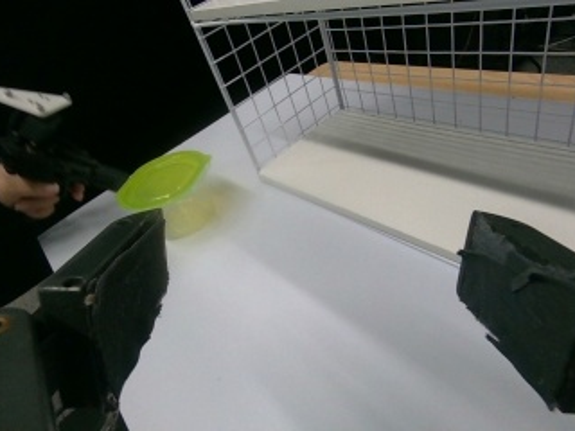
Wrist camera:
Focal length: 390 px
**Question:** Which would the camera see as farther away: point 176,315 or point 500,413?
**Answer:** Point 176,315

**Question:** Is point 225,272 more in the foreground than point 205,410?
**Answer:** No

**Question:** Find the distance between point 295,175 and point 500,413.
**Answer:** ~0.289m

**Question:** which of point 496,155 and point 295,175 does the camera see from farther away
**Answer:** Point 295,175

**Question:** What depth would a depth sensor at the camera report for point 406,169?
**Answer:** ~0.384m

